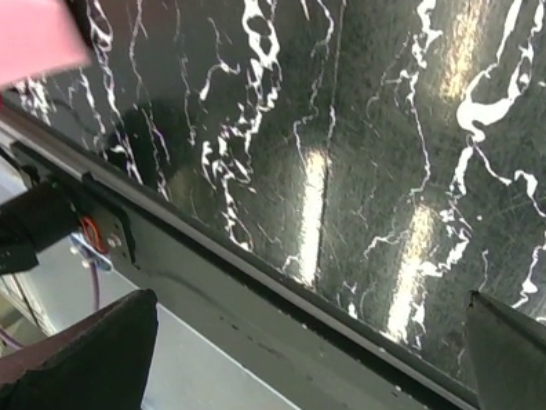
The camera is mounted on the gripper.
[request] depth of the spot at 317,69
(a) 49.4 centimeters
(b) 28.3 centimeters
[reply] b
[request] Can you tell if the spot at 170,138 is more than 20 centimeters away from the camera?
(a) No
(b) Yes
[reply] b
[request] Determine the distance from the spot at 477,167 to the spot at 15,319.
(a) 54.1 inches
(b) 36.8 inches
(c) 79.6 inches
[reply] a
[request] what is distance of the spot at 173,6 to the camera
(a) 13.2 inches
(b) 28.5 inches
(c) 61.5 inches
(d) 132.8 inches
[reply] a
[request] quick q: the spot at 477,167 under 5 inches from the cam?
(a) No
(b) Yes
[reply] a
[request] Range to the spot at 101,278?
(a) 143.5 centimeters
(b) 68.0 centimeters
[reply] b
